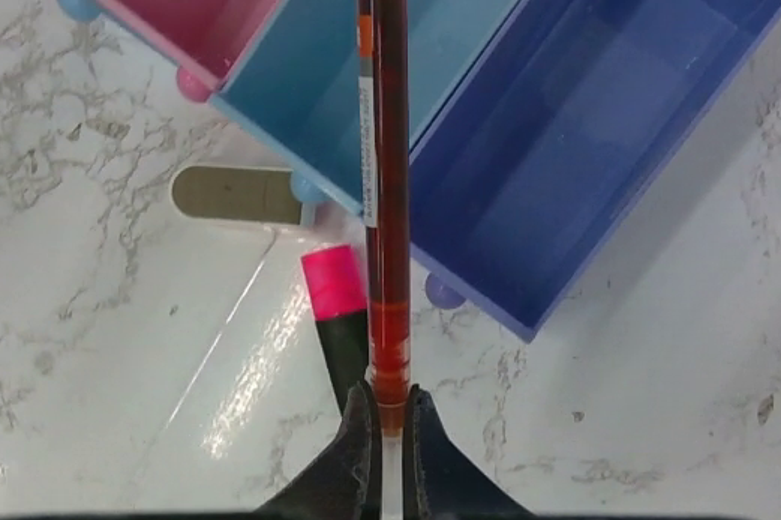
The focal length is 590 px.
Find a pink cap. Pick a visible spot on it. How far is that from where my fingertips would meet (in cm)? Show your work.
Where the fingertips would meet: pixel (397, 404), depth ~ 14.9 cm
Pink cap: pixel (336, 289), depth ~ 27.8 cm
Ahead = object depth - fingertip depth = 27.8 - 14.9 = 12.9 cm
Right of the fingertips ~ -3.1 cm
Down from the fingertips ~ -3.6 cm
Straight-line distance = sqrt(ahead**2 + right**2 + down**2) = sqrt(12.9**2 + (-3.1)**2 + (-3.6)**2) = 13.7 cm
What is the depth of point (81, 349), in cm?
32.1
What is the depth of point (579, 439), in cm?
27.4
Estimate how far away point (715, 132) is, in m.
0.259
